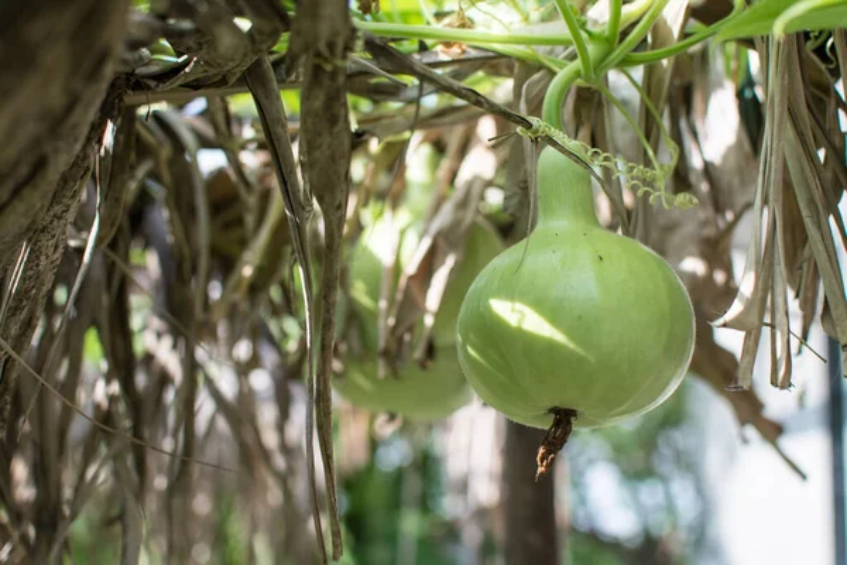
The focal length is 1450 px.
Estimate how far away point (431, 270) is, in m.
1.34
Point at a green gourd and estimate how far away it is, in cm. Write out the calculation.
Location: (573, 319)
Opposite edges: (542, 469), (568, 158)
Span in the image = sqrt((568 - 542)^2 + (469 - 158)^2) = 312 px
True span: about 20.0 cm
Depth = focal length * true span / span in the image = 1450 * 20.0 / 312 = 92.9 cm
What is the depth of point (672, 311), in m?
0.94
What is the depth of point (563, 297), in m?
0.92
